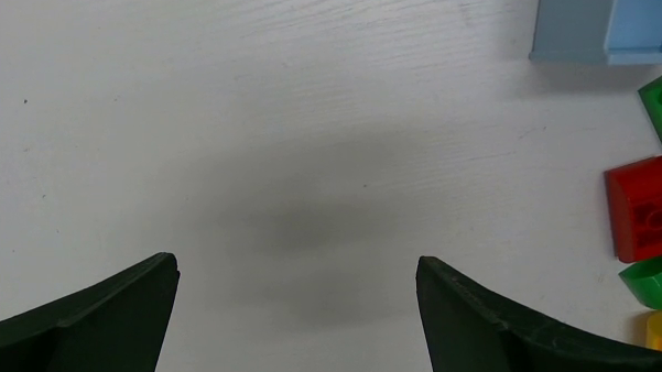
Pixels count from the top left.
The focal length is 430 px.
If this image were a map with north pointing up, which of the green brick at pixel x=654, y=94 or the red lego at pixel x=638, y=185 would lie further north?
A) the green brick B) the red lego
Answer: A) the green brick
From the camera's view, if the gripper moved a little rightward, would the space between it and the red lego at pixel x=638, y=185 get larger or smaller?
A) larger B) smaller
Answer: B) smaller
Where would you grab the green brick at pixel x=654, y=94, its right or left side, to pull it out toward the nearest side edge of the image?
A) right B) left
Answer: A) right
